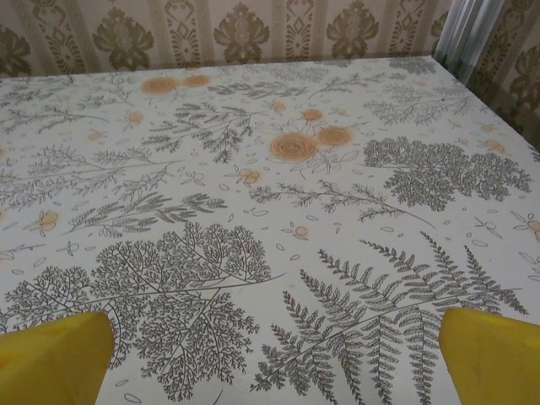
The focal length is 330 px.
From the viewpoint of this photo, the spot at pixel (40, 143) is 29 cm away.
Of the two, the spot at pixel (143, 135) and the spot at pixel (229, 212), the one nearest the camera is the spot at pixel (229, 212).
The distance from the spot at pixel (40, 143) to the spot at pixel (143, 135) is 9 cm.
